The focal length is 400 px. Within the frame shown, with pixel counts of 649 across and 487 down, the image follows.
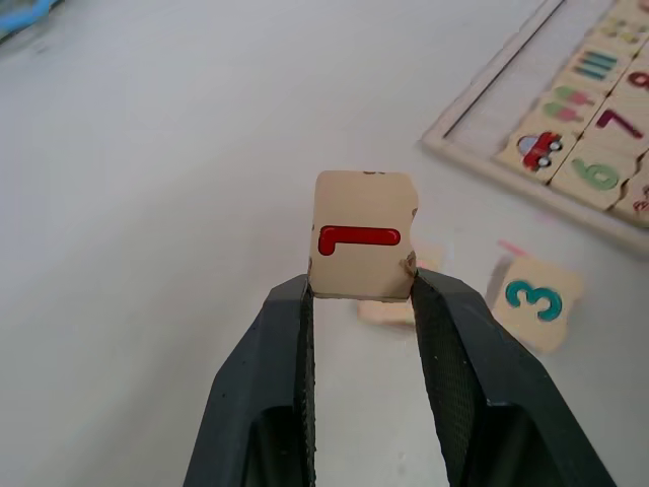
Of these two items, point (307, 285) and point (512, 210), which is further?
point (512, 210)

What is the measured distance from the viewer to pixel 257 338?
2.78 inches

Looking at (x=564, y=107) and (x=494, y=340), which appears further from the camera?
(x=564, y=107)

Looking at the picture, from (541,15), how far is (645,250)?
0.168 m

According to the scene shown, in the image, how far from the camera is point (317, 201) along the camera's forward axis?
0.346ft

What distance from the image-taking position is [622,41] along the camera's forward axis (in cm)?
22.6

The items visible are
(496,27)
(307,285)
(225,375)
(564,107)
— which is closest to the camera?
(225,375)

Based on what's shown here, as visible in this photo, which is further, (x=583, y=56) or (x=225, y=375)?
(x=583, y=56)

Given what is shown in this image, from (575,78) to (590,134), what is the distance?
4.1 centimetres

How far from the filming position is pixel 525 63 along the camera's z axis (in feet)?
0.753

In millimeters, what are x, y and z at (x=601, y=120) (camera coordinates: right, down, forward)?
(140, -62, 199)

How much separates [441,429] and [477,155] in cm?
15.5

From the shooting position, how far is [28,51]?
0.299 m

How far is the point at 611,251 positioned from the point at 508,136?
7.3cm

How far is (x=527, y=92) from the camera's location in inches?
8.56

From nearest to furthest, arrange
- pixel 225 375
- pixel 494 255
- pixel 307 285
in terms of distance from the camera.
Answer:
pixel 225 375
pixel 307 285
pixel 494 255

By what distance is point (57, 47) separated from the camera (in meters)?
0.297

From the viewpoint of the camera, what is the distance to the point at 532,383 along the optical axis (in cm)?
6.1

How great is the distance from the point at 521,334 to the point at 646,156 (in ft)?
0.367

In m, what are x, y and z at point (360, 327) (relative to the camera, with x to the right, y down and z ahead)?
(0.015, 0.035, 0.165)

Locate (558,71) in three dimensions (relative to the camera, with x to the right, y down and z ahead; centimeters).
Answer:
(13.2, -9.7, 22.3)

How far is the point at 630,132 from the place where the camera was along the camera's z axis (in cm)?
19.3

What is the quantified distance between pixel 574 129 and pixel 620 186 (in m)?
0.037
